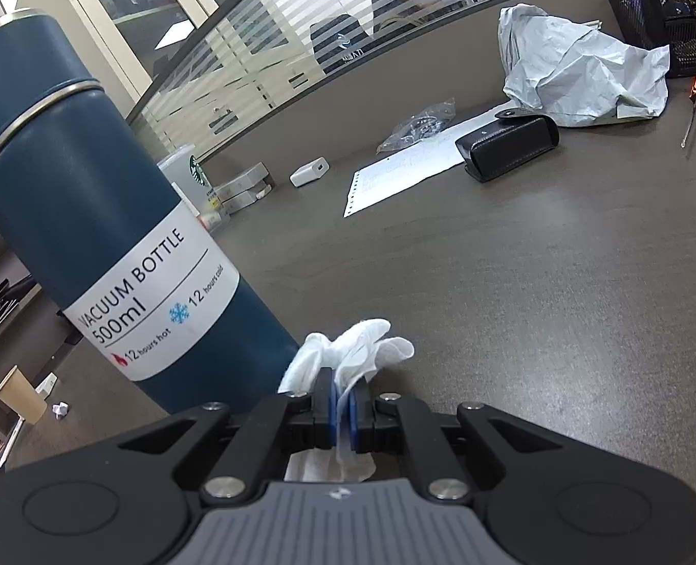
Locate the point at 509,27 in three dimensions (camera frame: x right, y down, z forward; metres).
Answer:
(0.145, -0.227, 0.260)

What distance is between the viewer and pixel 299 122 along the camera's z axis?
0.587 meters

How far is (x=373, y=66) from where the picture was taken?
0.473 meters

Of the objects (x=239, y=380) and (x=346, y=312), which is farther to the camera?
(x=346, y=312)

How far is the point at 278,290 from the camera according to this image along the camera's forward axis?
12.46 inches

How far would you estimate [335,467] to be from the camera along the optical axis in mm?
110

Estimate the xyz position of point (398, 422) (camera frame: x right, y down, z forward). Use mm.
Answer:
(12, 34, 87)

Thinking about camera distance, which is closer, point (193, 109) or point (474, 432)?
point (474, 432)

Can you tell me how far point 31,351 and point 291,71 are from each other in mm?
977

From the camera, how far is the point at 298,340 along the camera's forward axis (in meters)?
0.238

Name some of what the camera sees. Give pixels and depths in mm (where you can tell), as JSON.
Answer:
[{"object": "crumpled white tissue", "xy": [359, 345], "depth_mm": 129}, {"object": "screwdriver", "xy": [694, 98]}, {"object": "crumpled grey wrapper", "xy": [584, 73], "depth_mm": 226}, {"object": "dark blue vacuum bottle", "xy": [93, 231], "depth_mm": 98}, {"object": "dark table", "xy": [512, 303], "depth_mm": 165}, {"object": "mesh basket", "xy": [680, 17]}]

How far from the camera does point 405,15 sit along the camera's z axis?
0.407m

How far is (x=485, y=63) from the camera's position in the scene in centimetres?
40.1

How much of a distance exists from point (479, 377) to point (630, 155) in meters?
0.188

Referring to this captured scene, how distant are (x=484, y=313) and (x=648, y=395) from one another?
3.46 inches

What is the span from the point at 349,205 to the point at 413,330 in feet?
0.739

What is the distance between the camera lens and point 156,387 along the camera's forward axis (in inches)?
4.78

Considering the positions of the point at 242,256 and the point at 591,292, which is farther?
the point at 242,256
